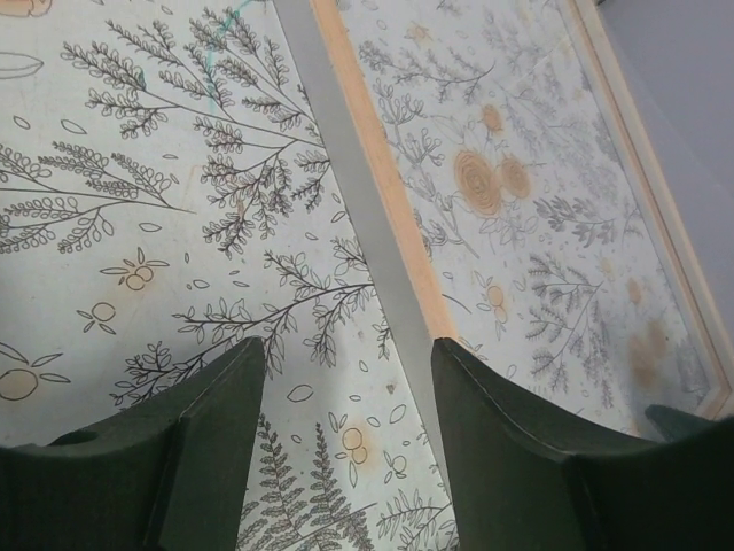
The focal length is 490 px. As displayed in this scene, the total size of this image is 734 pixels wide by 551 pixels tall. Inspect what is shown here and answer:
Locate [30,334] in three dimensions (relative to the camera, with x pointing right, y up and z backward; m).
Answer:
(-0.088, -0.016, -0.126)

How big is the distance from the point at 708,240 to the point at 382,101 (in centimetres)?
38.4

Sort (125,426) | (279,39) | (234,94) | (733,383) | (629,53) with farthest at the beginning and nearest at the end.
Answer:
1. (629,53)
2. (733,383)
3. (279,39)
4. (234,94)
5. (125,426)

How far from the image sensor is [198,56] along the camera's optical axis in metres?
0.18

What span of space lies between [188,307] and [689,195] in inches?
19.26

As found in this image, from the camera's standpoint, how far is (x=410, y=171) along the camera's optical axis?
0.797 ft

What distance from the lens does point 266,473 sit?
155 millimetres

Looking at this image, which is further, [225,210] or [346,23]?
[346,23]

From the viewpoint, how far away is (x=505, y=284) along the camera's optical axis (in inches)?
10.49

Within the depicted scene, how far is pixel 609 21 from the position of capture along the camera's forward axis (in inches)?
20.11

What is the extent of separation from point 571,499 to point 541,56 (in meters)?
0.39

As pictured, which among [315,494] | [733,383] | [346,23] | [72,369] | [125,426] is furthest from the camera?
[733,383]

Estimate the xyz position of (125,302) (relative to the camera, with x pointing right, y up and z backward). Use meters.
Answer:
(-0.071, -0.008, -0.143)

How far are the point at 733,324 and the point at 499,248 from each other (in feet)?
1.06

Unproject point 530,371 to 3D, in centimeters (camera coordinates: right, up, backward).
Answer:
(8.5, -5.0, -25.8)

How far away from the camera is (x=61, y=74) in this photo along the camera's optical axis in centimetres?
15.0

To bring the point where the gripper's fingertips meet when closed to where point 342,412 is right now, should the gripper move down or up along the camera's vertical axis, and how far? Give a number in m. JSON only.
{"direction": "down", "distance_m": 0.030}

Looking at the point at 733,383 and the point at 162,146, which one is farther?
the point at 733,383

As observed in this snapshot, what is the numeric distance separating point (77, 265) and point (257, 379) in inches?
2.40

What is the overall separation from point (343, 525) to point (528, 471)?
11.9cm

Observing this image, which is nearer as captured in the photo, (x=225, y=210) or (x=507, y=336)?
(x=225, y=210)

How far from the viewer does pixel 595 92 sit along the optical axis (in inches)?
16.76

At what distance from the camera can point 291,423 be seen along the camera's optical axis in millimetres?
166

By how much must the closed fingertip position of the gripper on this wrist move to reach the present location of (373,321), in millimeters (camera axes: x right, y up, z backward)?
(8, 1, -52)

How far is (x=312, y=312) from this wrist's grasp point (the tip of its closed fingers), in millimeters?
38

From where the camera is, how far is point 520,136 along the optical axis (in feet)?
1.06

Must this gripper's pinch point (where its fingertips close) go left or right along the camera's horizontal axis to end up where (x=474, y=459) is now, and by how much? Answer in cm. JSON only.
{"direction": "right", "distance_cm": 2.7}
